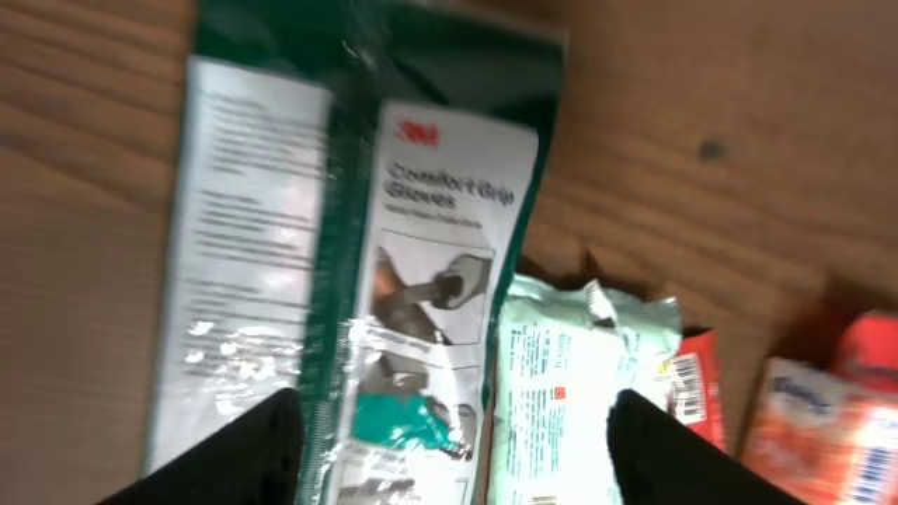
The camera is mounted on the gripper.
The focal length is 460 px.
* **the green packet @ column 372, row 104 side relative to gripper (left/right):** Left
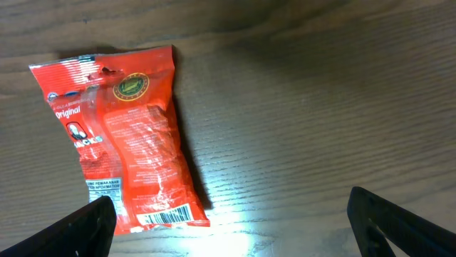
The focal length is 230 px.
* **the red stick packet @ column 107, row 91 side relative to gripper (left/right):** Left
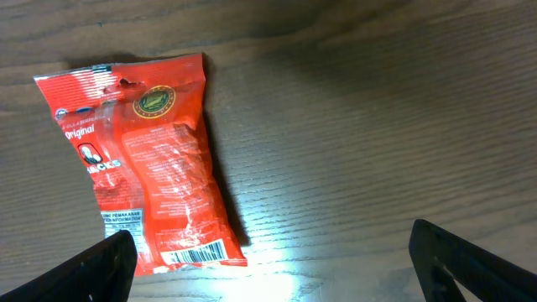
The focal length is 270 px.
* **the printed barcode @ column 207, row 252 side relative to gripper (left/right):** Left
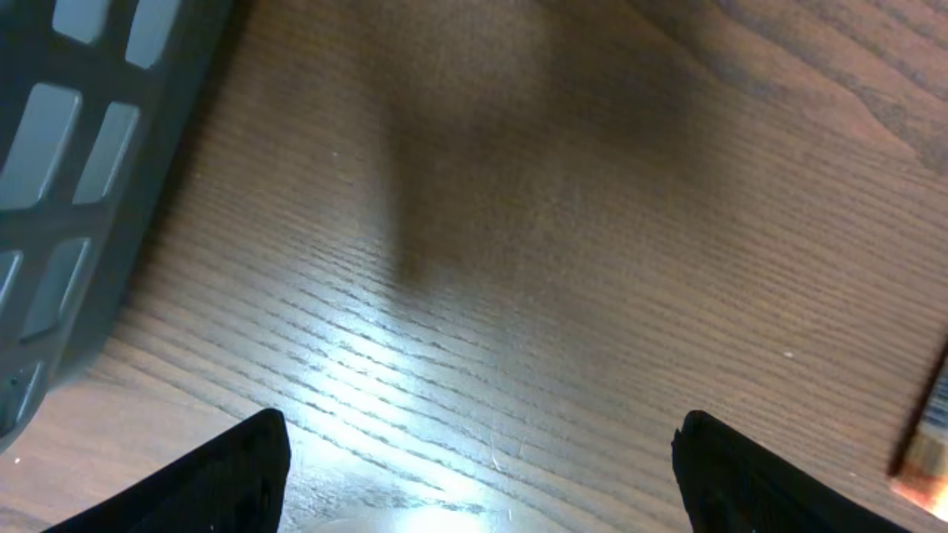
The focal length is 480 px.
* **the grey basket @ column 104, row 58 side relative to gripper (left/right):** Left
